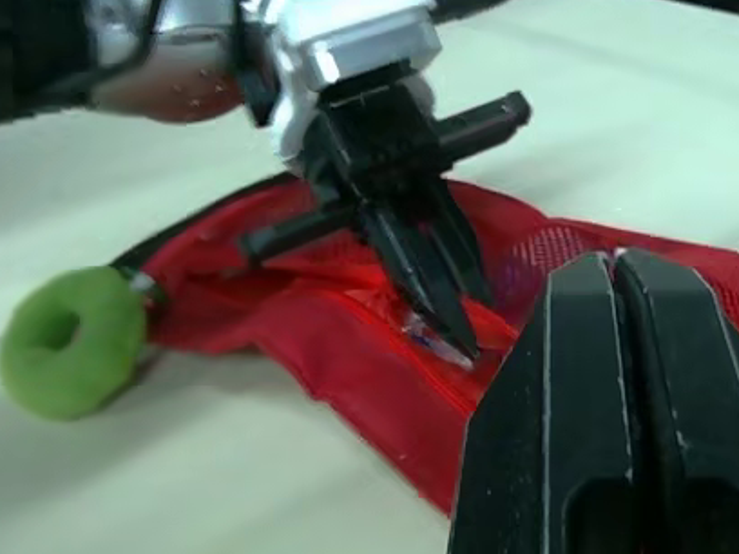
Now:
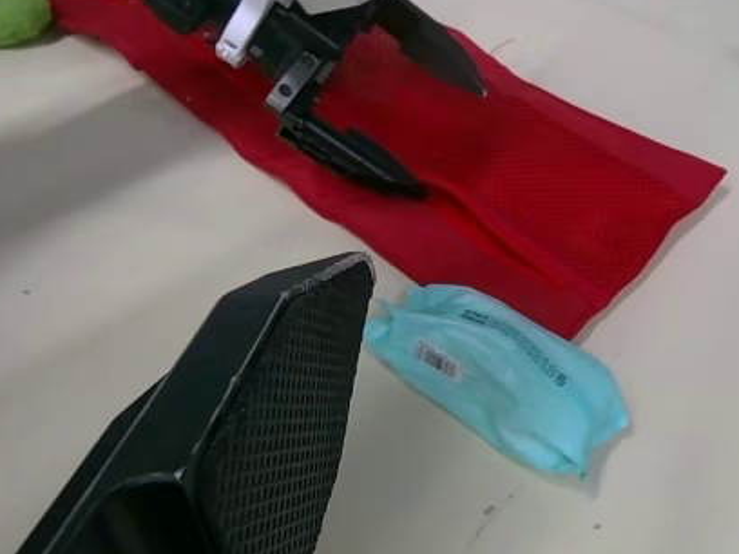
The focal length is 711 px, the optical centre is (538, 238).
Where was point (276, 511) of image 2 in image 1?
on the gripper
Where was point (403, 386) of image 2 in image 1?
out of view
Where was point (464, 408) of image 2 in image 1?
out of view
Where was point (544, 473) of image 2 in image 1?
out of view
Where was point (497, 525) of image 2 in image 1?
out of view
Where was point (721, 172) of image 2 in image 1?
out of view
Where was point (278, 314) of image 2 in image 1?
on the gripper
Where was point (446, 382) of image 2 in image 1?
out of view
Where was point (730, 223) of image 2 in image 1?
out of view
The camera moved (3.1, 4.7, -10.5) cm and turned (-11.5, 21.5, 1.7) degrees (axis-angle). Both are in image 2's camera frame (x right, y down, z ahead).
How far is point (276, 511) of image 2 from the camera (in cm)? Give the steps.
In image 1: it moves with the camera, so can't triangulate
Depth by eye: about 6.8 cm
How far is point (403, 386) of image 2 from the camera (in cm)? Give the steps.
In image 1: out of view, so can't triangulate
Depth by eye: about 27.1 cm
